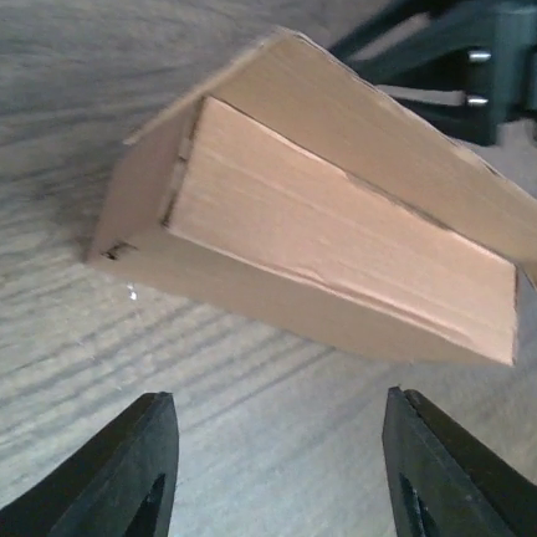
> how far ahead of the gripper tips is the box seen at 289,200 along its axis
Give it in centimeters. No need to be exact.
The forward offset of the box seen at 289,200 from the gripper's fingertips along the approach axis is 9 centimeters.
